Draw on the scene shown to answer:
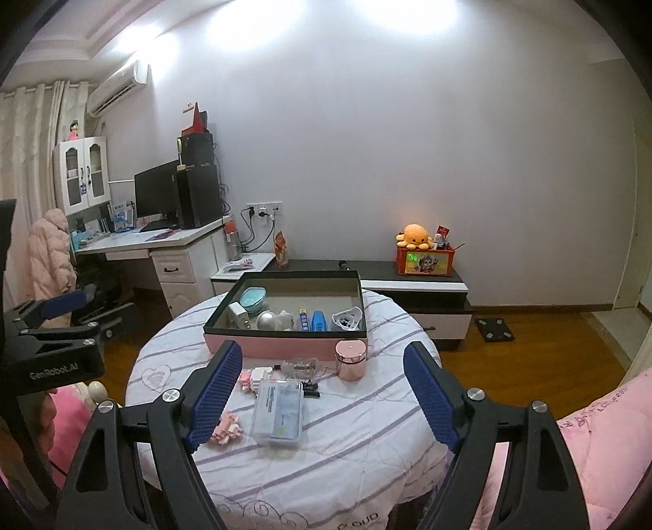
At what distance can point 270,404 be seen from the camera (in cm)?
28.2

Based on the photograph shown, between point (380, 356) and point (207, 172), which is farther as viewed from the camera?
point (207, 172)

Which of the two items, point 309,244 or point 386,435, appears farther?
point 309,244

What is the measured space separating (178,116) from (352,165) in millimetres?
1365

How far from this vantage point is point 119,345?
1.43m

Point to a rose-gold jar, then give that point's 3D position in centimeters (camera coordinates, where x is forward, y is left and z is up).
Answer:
(350,359), at (34.0, -4.1, -11.2)

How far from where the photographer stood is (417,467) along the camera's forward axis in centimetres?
22.0

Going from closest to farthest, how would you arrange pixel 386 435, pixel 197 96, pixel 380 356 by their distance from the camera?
pixel 386 435, pixel 380 356, pixel 197 96

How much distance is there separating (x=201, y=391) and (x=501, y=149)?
1.82 meters

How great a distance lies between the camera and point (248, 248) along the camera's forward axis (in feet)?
5.63

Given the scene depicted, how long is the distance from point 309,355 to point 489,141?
5.390 feet

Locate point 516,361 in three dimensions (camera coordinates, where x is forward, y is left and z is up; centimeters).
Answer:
(114.5, -120.3, -50.3)

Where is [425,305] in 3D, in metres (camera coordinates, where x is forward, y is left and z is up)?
(1.292, -0.569, -0.141)

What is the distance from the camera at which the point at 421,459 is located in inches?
9.03

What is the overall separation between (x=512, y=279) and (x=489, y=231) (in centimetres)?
45.9

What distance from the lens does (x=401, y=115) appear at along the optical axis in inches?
47.32

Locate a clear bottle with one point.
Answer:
(301,365)

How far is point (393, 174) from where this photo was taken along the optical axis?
1371 millimetres

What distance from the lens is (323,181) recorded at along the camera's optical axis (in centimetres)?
145.7

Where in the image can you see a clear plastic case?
[279,412]
